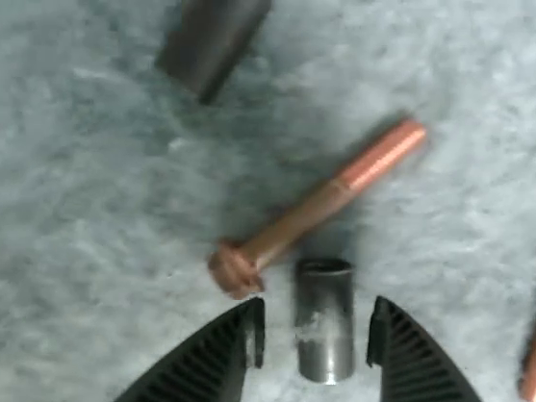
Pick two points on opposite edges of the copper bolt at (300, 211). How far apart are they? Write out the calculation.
True size ≈ 7.0 cm
Endpoints: (219, 285), (396, 125)
Apparent size = √((396 - 219)² + (285 - 125)²) = 239 px
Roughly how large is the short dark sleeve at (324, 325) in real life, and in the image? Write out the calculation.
True size ≈ 3.7 cm
Endpoints: (323, 258), (325, 384)
Apparent size = √((325 - 323)² + (384 - 258)²) = 126 px
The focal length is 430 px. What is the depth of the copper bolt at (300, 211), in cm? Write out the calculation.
Depth = focal length × true size / apparent size = 430 × 7.0 / 239 = 12.6 cm
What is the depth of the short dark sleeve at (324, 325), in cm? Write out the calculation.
Depth = focal length × true size / apparent size = 430 × 3.7 / 126 = 12.6 cm
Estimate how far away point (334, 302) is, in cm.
12.4
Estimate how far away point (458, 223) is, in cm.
13.3
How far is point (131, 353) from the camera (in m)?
0.14
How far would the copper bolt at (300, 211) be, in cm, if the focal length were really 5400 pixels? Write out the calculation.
Depth = focal length × true size / apparent size = 5400 × 7.0 / 239 = 158.2 cm
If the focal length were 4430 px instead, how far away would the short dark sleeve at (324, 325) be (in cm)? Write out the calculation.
Depth = focal length × true size / apparent size = 4430 × 3.7 / 126 = 130.1 cm
